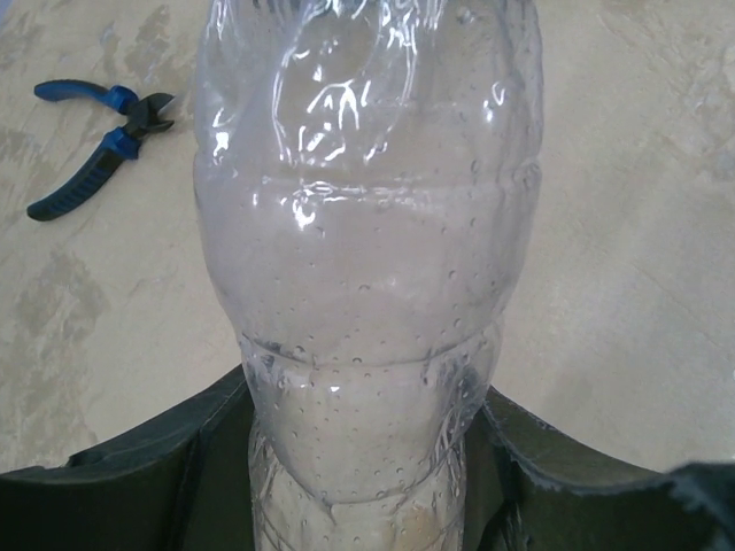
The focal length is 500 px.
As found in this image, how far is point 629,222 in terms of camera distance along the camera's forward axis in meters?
0.258

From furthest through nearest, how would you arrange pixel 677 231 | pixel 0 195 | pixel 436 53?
1. pixel 0 195
2. pixel 677 231
3. pixel 436 53

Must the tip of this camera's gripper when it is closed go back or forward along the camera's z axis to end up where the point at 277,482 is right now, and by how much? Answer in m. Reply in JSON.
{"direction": "back", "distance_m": 0.035}

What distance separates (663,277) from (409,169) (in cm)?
21.6

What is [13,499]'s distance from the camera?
4.5 centimetres

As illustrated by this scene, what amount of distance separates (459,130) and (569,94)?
0.230 m

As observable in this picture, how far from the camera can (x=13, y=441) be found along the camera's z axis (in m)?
0.388

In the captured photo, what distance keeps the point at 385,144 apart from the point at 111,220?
0.363 metres

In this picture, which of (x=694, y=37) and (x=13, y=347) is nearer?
(x=694, y=37)

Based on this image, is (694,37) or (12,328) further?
(12,328)

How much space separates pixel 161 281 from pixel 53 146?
6.94 inches

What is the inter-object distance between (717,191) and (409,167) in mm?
234

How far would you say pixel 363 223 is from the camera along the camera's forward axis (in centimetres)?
8.9

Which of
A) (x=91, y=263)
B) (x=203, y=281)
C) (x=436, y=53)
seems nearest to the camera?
(x=436, y=53)

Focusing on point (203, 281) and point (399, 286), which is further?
point (203, 281)

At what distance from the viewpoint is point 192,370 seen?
34.0 centimetres

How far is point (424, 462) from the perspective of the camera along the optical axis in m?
0.106

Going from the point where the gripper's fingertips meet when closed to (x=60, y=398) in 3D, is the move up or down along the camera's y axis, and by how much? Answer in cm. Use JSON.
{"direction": "down", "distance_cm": 6.8}

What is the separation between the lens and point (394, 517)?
0.110 meters

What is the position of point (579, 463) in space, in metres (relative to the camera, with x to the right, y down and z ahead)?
(0.030, 0.027, 0.069)

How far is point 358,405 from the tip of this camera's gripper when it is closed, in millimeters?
49

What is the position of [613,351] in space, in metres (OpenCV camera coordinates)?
(0.128, 0.039, 0.251)

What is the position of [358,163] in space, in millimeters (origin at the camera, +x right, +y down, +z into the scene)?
(-1, -20, 88)

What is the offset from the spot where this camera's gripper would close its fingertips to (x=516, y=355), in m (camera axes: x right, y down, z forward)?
(0.083, 0.018, 0.119)

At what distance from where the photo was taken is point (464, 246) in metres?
0.092

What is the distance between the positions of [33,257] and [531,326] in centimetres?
39.3

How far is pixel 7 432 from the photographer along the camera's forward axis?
1.284 feet
